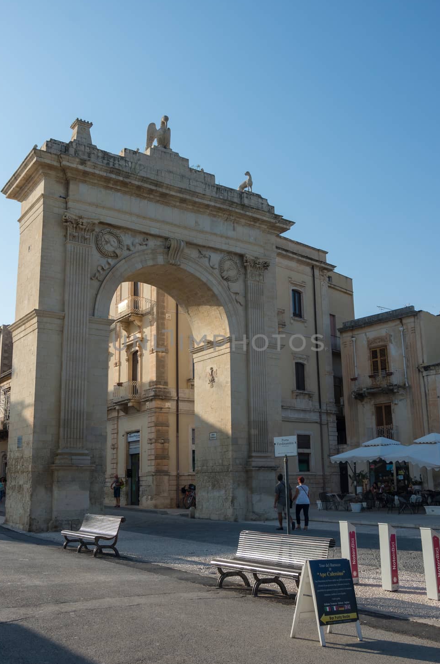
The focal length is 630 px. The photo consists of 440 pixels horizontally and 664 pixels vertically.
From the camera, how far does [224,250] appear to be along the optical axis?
910 inches

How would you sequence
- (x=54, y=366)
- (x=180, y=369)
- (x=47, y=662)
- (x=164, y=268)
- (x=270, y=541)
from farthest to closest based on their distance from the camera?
(x=180, y=369), (x=164, y=268), (x=54, y=366), (x=270, y=541), (x=47, y=662)

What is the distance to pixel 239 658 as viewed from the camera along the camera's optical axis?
5.54 m

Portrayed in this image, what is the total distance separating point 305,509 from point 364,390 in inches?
654

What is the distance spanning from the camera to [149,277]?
22655 millimetres

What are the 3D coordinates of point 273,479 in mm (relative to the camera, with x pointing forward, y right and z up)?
(21945, 1845, -5130)

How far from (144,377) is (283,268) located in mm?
9866

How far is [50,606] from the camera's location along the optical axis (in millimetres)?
7517

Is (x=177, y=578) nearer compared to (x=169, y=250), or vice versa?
(x=177, y=578)

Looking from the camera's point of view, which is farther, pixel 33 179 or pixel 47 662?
pixel 33 179

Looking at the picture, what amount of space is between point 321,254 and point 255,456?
18.9 m

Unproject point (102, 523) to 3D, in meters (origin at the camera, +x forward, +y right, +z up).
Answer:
(13.04, -2.43, -3.96)

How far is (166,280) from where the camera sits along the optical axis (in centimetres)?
2289

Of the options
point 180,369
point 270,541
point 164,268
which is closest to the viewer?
point 270,541

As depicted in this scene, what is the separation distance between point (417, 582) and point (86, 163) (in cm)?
1523

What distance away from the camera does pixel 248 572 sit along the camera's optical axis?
9.15 metres

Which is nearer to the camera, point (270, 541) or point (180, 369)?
point (270, 541)

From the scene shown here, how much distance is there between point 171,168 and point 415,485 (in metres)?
17.0

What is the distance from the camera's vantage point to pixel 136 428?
31.8 metres

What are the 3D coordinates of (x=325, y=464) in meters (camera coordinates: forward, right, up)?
(34.07, 5.70, -7.14)

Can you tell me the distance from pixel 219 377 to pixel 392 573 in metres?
14.1

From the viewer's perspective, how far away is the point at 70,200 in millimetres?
19655

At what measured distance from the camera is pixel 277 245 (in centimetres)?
3508
